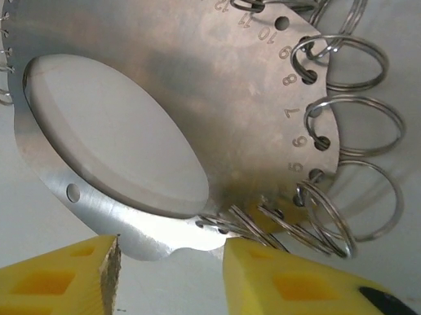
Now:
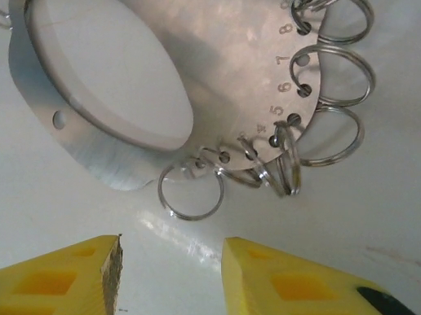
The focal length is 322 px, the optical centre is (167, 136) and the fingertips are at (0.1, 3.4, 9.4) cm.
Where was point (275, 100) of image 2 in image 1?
[292, 156]
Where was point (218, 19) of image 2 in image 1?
[216, 76]
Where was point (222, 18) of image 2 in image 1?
[220, 74]
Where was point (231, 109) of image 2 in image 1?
[246, 169]
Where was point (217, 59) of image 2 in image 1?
[222, 118]
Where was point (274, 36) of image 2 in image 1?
[278, 88]
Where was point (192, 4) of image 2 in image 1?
[185, 63]
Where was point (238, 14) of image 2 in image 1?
[236, 68]
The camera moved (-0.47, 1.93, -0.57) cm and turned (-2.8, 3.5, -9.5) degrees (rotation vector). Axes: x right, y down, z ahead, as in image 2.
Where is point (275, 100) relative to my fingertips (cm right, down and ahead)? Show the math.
Match in image 1: (292, 156)
Lens distortion: small
Corrected for the turn = (292, 156) rotated by (2.8, -3.5, 9.5) degrees = (266, 158)
Parallax in y = 158 − 100 = 58 px
Pixels from centre = 158 − 136 = 22 px
Depth = (focal length × move down − pixels from centre × move ahead) / parallax = (322 × 1.93 − 22 × (-0.57)) / 58 = (621.46 − (-12.54)) / 58 = 634 / 58 = 10.9 cm
Right of the camera = (x − centre x) × depth / focal length = (275 − 167) × 10.9 / 322 = 3.7 cm
Down from the camera = (y − centre y) × depth / focal length = (100 − 136) × 10.9 / 322 = -1.2 cm
Offset = (right, down, depth) − fingertips = (3.7, -1.2, 10.9) − (0.1, 3.4, 9.4) = (3.6, -4.6, 1.5) cm
Is that point where the fingertips would close? no
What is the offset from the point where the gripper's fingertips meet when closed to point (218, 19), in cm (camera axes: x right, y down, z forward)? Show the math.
Match in image 1: (216, 76)
Lens distortion: small
Corrected for the turn = (216, 76) rotated by (2.8, -3.5, 9.5) degrees = (207, 68)
Parallax in y = 68 − 19 = 49 px
Pixels from centre = 68 − 136 = -68 px
Depth = (focal length × move down − pixels from centre × move ahead) / parallax = (322 × 1.93 − (-68) × (-0.57)) / 49 = (621.46 − 38.76) / 49 = 582.7 / 49 = 11.9 cm
Right of the camera = (x − centre x) × depth / focal length = (218 − 167) × 11.9 / 322 = 1.9 cm
Down from the camera = (y − centre y) × depth / focal length = (19 − 136) × 11.9 / 322 = -4.3 cm
Offset = (right, down, depth) − fingertips = (1.9, -4.3, 11.9) − (0.1, 3.4, 9.4) = (1.8, -7.7, 2.5) cm
Is that point where the fingertips would close? no
